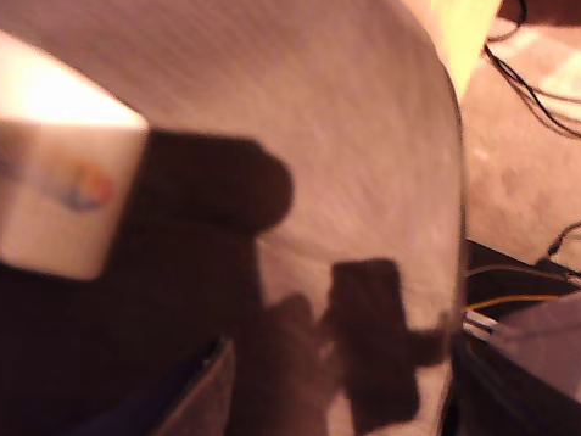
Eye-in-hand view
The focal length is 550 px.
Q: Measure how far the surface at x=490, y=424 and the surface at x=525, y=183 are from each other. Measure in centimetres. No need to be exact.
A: Approximately 117 centimetres.
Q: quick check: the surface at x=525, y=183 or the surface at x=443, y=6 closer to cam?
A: The surface at x=443, y=6.
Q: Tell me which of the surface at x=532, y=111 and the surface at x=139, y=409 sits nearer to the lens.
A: The surface at x=139, y=409.
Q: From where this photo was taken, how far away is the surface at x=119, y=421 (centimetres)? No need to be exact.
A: Approximately 9 centimetres.
